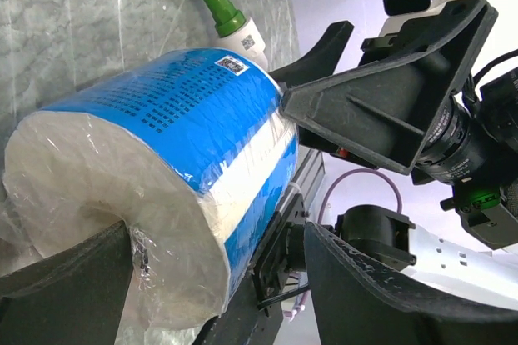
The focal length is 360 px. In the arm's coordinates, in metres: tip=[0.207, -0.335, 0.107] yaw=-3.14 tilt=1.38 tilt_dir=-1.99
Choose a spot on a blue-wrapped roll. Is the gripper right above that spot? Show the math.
Blue-wrapped roll: at (174, 126)
Going straight down, the gripper lands at: (219, 228)
Offset right in the image ≈ -0.034 m
Offset up in the image ≈ 0.033 m
Image right, in the arm's axes = (cos(yaw), sin(yaw)) = (cos(-3.14), sin(-3.14)) = (-1.000, -0.002)
Image up, in the arm's axes = (-sin(yaw), cos(yaw)) = (0.002, -1.000)
Move = offset right × image right + offset up × image up = -0.034 × (-1.000, -0.002) + 0.033 × (0.002, -1.000) = (0.034, -0.033) m
New position = tip + move = (0.207, -0.335) + (0.034, -0.033) = (0.241, -0.368) m
Length of the move = √(0.034² + (-0.033)²) = 0.047 m
Lined up (within 0.02 m)? 0.047 ≥ 0.02, so no
